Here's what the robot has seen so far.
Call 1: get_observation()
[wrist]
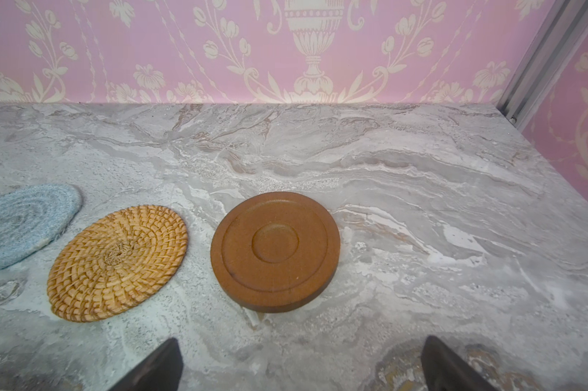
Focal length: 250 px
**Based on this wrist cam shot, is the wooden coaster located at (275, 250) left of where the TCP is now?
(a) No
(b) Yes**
(b) Yes

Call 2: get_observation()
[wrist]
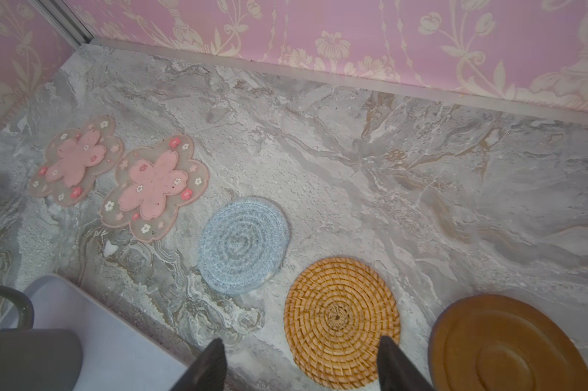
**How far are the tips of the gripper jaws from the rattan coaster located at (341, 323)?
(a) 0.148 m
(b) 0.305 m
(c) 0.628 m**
(a) 0.148 m

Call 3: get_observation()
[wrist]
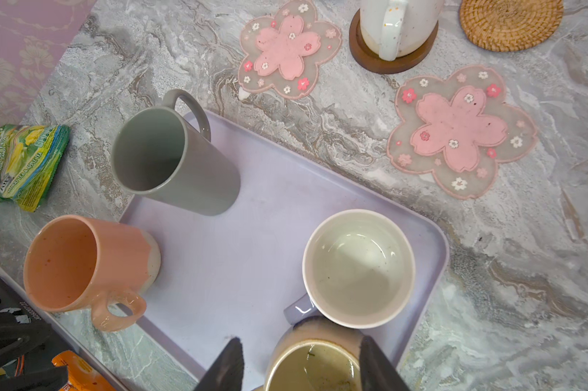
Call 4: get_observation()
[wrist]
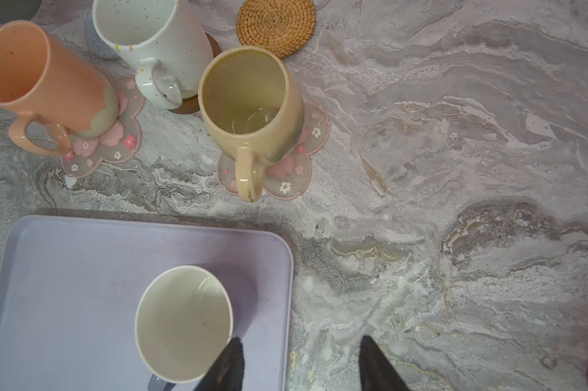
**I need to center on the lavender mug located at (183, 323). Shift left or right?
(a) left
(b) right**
(a) left

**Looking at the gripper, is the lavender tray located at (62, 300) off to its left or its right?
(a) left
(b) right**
(a) left

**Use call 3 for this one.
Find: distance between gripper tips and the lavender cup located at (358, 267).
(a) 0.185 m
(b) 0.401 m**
(a) 0.185 m

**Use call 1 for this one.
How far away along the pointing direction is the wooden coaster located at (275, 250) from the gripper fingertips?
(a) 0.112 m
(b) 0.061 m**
(a) 0.112 m

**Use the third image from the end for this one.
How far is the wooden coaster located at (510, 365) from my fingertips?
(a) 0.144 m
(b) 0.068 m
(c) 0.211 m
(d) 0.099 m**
(c) 0.211 m

